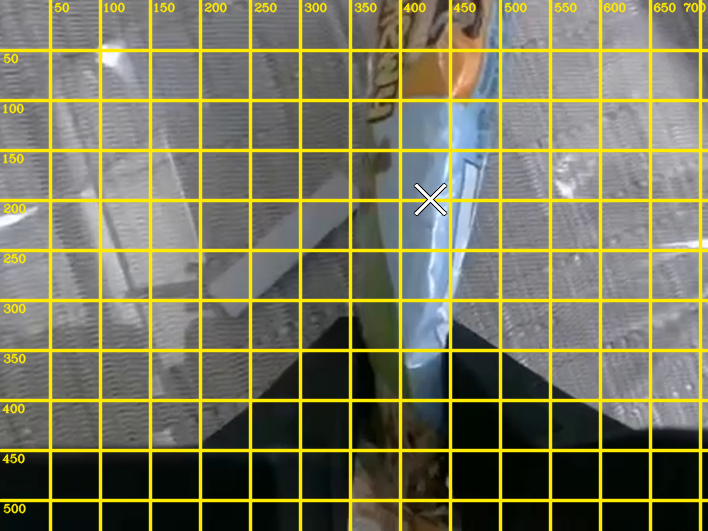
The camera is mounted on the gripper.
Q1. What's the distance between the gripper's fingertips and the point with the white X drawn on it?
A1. 39 millimetres

